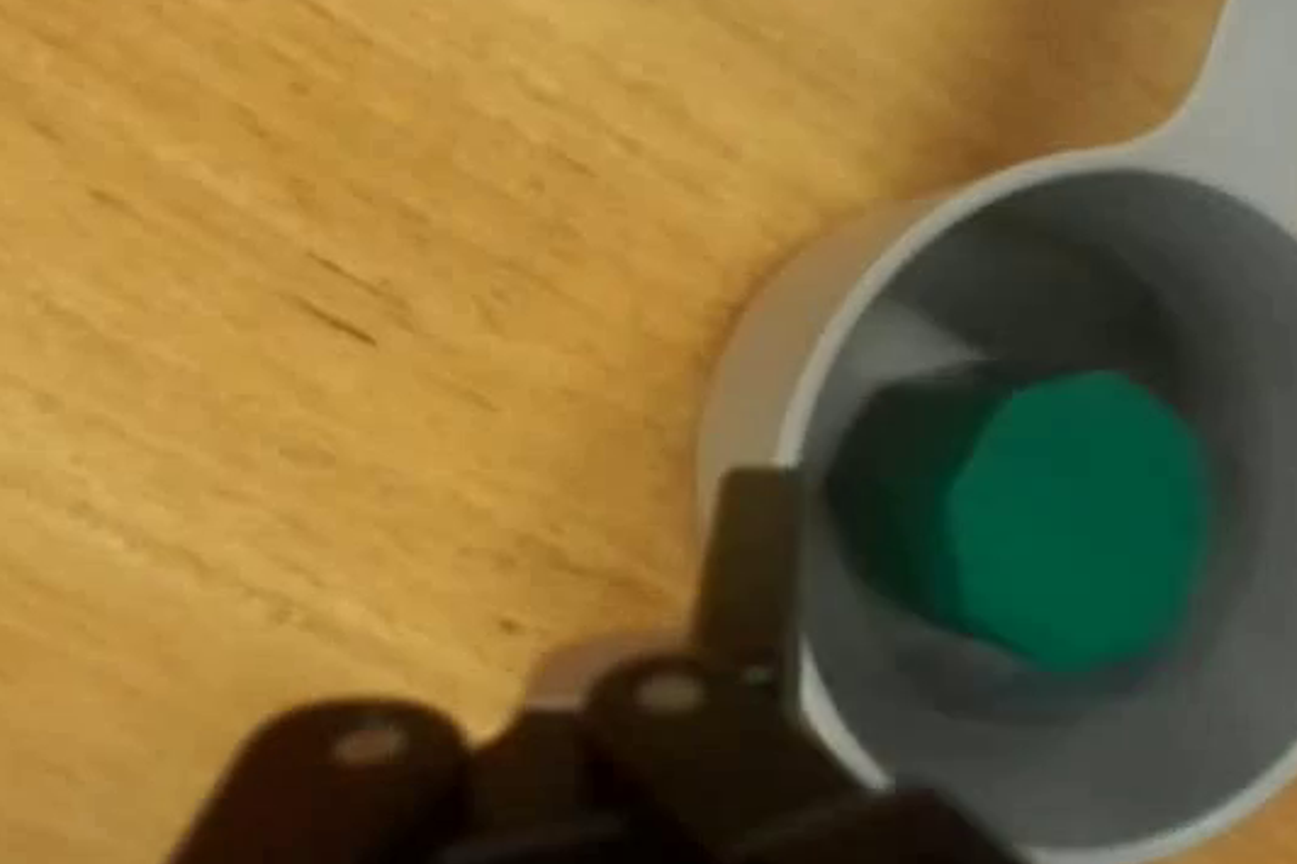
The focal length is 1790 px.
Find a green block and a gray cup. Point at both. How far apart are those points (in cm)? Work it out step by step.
Green block: at (1013, 483), depth ≈ 21.7 cm
Gray cup: at (1132, 259), depth ≈ 24.8 cm
Difference across the image ≈ 3.5 cm
Depth difference = 24.8 - 21.7 = 3.1 cm
Total distance = √(difference across the image² + depth difference²) = √(3.5² + 3.1²) = 4.7 cm
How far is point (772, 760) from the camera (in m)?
0.112
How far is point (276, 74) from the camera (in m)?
0.231
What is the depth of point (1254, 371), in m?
0.243
